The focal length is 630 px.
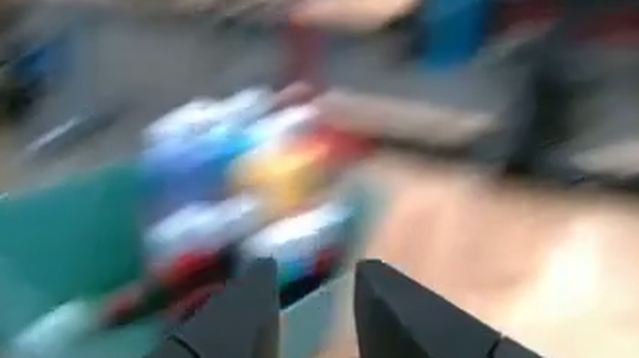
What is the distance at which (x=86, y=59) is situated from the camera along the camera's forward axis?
10.681 ft

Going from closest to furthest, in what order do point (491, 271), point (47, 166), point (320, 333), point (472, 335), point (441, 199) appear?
point (472, 335)
point (320, 333)
point (491, 271)
point (441, 199)
point (47, 166)

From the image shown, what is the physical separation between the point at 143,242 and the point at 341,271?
163mm

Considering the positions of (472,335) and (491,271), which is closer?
(472,335)

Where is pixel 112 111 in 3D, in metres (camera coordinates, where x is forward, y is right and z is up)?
(3.250, -1.102, 0.355)

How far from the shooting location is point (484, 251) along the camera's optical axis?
61.6cm

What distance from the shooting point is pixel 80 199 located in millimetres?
448

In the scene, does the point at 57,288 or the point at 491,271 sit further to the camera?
the point at 491,271

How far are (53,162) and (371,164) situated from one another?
7.546 ft

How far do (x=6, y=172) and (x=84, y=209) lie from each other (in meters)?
2.436

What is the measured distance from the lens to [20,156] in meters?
2.711

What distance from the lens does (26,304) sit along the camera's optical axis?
16.40 inches

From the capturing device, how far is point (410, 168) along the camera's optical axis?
2.531 ft

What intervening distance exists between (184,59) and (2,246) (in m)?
3.355

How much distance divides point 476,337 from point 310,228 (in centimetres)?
37.6

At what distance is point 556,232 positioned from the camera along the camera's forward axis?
2.158ft

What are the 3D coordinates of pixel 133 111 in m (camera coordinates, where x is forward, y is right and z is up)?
(3.280, -0.994, 0.356)

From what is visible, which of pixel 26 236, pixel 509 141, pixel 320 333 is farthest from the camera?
pixel 509 141

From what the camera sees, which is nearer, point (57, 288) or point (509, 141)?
point (57, 288)

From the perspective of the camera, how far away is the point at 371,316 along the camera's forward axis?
0.094m

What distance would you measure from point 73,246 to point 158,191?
75mm

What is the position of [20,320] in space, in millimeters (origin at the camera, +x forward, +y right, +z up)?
(390, -194, -91)

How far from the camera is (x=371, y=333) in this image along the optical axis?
9.5 centimetres
